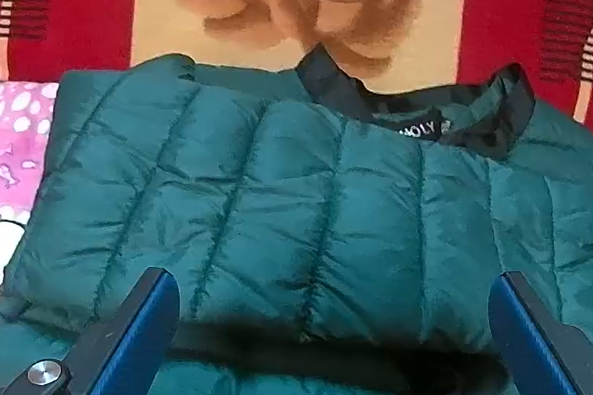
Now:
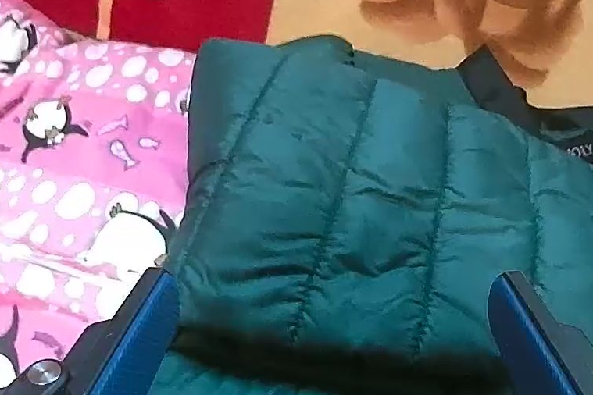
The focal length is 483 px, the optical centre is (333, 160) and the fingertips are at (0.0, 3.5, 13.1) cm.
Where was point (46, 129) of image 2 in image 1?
out of view
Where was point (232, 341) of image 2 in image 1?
[57, 312]
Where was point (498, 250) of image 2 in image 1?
[291, 225]
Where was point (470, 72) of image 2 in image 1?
[306, 69]
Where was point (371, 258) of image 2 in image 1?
[165, 238]
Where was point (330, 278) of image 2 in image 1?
[131, 257]
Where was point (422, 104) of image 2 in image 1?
[234, 104]
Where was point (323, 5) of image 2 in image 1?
[171, 28]
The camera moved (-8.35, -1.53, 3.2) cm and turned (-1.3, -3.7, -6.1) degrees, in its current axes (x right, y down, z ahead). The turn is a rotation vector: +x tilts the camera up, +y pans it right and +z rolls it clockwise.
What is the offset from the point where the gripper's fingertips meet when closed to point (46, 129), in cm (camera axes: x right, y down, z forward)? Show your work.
Same point in image 1: out of view, so can't triangulate
Depth ≈ 26.0 cm
Right of the camera ≈ -17.7 cm
Down from the camera ≈ -1.9 cm
From the fingertips = (right, down, depth) - fingertips = (-17.7, -1.9, 26.0) - (0.0, 3.5, 13.1) = (-17.7, -5.4, 12.9) cm
Would the fingertips close on that exact spot? no
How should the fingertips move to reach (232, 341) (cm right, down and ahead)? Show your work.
Same point in image 1: (57, 312)
Lens distortion: too large to triangulate
Depth ≈ 16.6 cm
Right of the camera ≈ -3.7 cm
Down from the camera ≈ 6.7 cm
From the fingertips = (right, down, depth) - fingertips = (-3.7, 6.7, 16.6) - (0.0, 3.5, 13.1) = (-3.7, 3.2, 3.5) cm
Would the fingertips close on that exact spot? no
